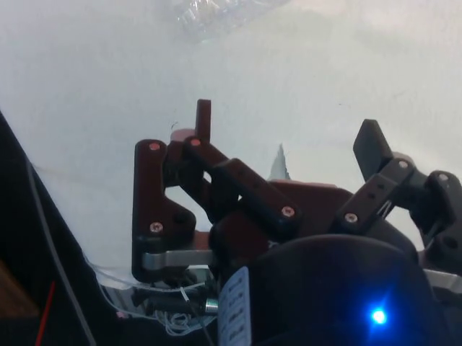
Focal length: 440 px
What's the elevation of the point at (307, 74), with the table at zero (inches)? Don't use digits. Zero inches
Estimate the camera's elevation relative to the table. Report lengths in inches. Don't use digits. Nineteen inches
